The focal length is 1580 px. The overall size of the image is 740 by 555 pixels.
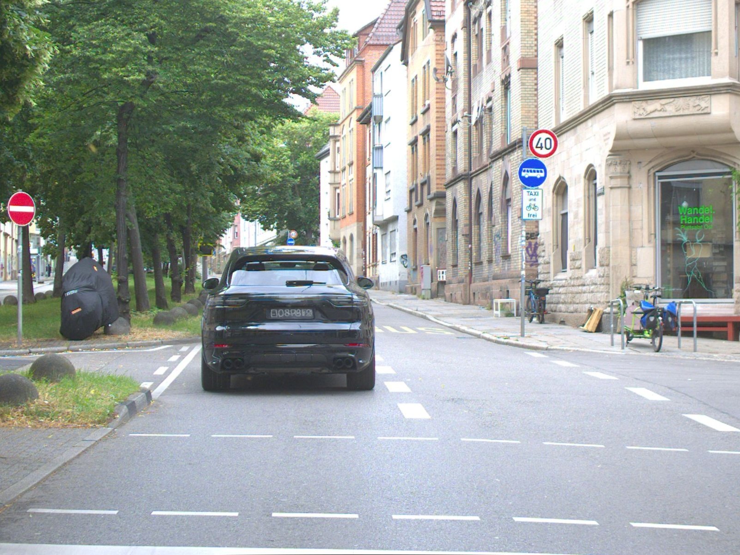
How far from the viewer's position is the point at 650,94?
32.0 metres

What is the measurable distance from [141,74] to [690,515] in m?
19.8

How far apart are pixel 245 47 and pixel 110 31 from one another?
8.13ft

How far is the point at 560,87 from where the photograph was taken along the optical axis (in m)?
40.6

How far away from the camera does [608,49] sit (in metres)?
34.6

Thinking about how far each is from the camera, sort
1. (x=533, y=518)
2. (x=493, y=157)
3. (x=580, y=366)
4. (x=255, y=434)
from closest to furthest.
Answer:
1. (x=533, y=518)
2. (x=255, y=434)
3. (x=580, y=366)
4. (x=493, y=157)

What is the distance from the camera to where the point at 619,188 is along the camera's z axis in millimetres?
33579

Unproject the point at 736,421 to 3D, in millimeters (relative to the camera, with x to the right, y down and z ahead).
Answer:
(3774, 1476, 16385)

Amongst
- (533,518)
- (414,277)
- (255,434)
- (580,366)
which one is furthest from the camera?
(414,277)

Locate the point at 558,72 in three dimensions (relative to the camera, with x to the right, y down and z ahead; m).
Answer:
(4.84, -5.21, 40.61)

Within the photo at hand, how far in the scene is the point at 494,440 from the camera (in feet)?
44.6

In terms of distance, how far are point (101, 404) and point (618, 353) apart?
15187 mm

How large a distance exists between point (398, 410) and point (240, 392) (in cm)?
246

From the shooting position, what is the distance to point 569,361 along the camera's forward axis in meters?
25.3

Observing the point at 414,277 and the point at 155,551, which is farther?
the point at 414,277

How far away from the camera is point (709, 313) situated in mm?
32319

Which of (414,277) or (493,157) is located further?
(414,277)

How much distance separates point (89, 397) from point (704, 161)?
20.8 meters

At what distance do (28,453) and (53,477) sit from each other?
140 cm

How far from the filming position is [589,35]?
1450 inches

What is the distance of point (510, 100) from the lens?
49.1m

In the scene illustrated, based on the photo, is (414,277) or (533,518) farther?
(414,277)

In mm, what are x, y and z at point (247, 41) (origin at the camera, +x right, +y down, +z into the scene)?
(-2269, -4354, 29388)
